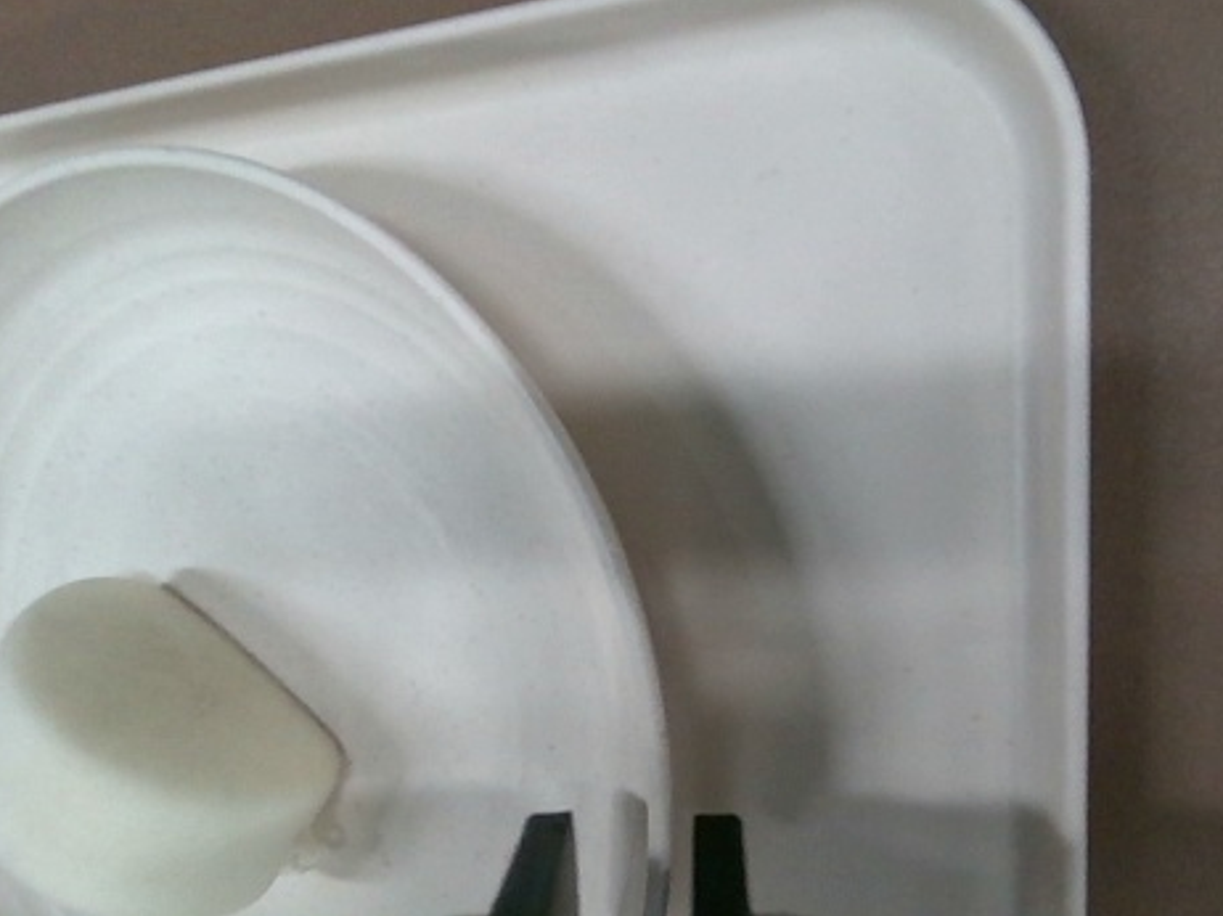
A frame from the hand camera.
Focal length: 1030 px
The span of the bun from edge to edge is 6.0 centimetres.
